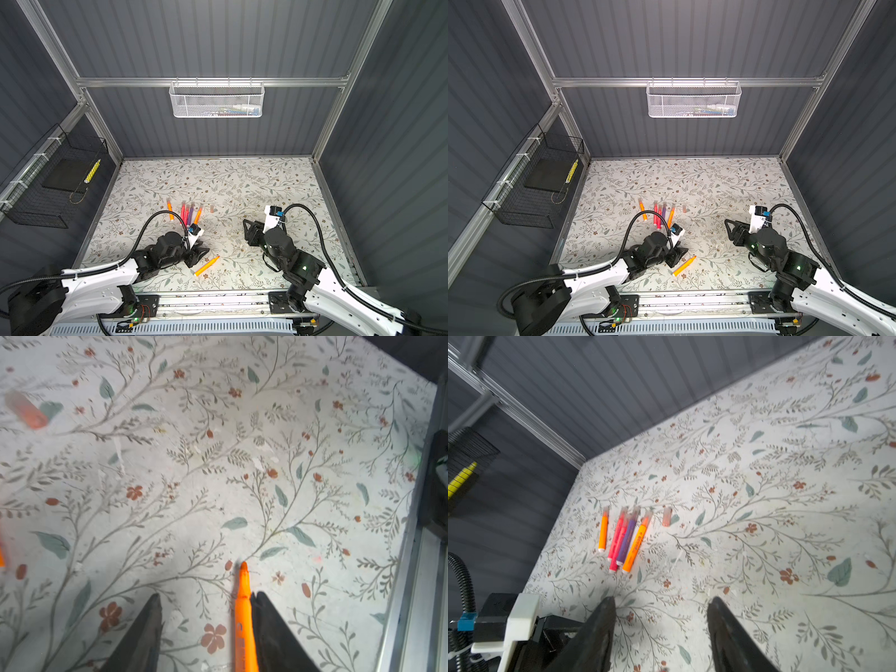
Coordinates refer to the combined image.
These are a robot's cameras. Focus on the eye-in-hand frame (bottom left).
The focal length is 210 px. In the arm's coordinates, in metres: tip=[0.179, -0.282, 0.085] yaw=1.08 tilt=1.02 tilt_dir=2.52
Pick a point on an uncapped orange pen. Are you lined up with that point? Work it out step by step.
Uncapped orange pen: pixel (244, 621)
Going straight down, the gripper lands at: (184, 611)
Offset right in the picture: about 0.041 m
Offset up in the picture: about -0.007 m
Picture right, in the arm's axes = (cos(yaw), sin(yaw)) = (cos(1.08), sin(1.08)) = (0.471, 0.882)
Picture up, in the arm's axes = (-sin(yaw), cos(yaw)) = (-0.882, 0.471)
Move = offset right * picture right + offset up * picture up = 0.041 * (0.471, 0.882) + (-0.007) * (-0.882, 0.471) = (0.025, 0.033) m
Goal = tip + move = (0.179, -0.282) + (0.025, 0.033) = (0.204, -0.249) m
Distance to move = sqrt(0.025^2 + 0.033^2) = 0.041 m
Lined up (within 0.02 m)? 0.041 >= 0.02, so no
